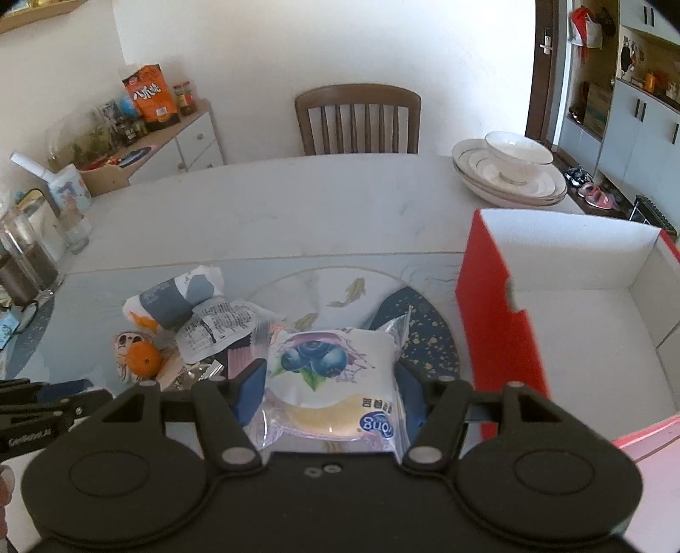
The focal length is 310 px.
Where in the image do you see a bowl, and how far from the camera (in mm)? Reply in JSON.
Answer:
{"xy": [510, 170], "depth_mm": 402}

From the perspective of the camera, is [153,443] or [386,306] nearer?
[153,443]

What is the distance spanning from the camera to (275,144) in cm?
119.8

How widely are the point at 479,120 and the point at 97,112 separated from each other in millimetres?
1452

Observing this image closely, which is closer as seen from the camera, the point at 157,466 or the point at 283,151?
the point at 157,466

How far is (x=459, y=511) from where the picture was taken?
0.040 m

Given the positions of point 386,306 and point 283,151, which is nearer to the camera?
point 386,306

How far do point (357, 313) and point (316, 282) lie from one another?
6.6 centimetres

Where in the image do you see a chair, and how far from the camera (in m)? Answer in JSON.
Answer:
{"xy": [359, 119], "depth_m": 1.068}

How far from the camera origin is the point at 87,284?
0.417m

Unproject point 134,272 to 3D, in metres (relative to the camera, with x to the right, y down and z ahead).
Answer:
(-0.304, -0.028, 0.418)

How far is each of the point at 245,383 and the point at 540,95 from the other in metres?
3.324

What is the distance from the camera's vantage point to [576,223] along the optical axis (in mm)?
246

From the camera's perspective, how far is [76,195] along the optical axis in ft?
1.928

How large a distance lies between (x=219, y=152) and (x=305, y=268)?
1.073 metres

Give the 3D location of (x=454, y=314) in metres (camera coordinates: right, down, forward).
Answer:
(0.127, 0.024, 0.313)

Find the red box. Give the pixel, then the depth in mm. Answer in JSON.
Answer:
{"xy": [502, 336], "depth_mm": 205}

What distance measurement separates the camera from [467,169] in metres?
0.430

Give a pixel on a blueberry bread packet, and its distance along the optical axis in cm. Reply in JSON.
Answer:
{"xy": [330, 383], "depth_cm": 12.6}

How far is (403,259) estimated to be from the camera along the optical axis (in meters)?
0.376

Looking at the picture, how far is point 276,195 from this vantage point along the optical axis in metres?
0.507
